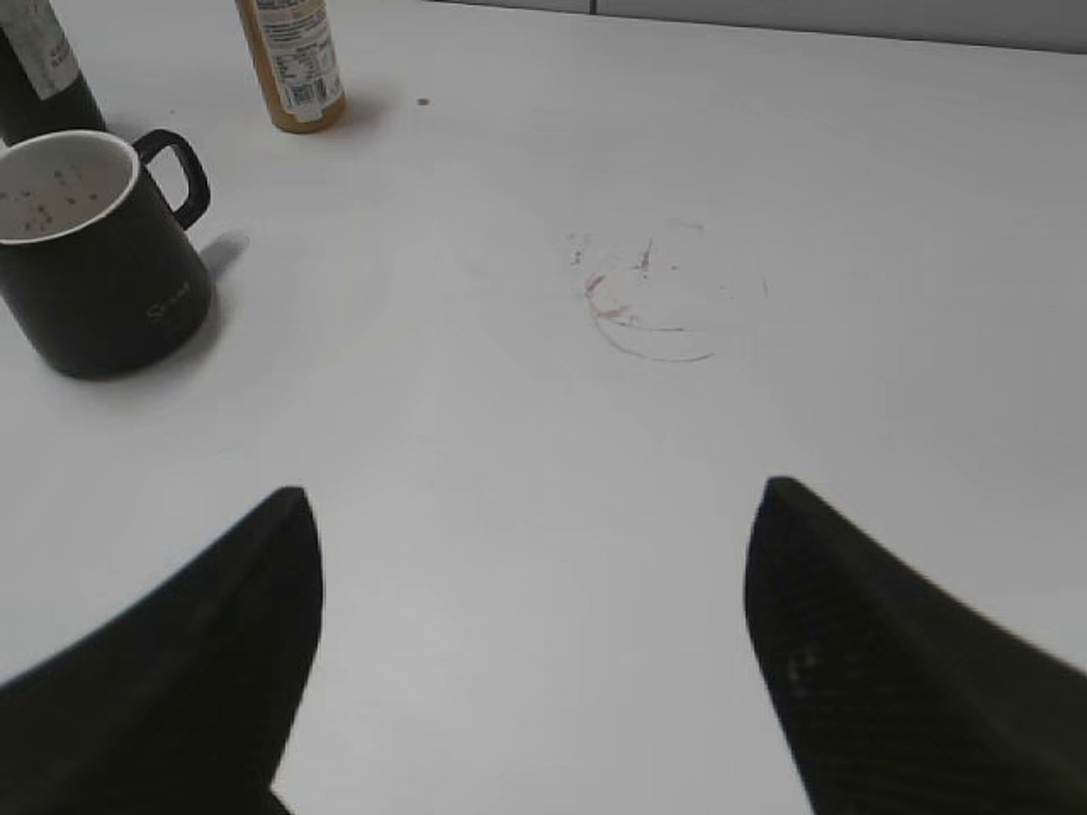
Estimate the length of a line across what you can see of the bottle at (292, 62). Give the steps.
Real span ≈ 4.7 cm
Opposite edges: (257, 70), (334, 53)
Apparent span = sqrt((334 - 257)^2 + (70 - 53)^2) = 79 px
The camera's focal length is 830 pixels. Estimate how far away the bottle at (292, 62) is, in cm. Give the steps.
Distance = focal length * real span / apparent span = 830 * 4.7 / 79 = 49.4 cm
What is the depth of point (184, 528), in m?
0.36
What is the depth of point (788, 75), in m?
0.57
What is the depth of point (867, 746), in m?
0.09
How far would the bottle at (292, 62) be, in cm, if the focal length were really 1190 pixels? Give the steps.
Distance = focal length * real span / apparent span = 1190 * 4.7 / 79 = 70.8 cm
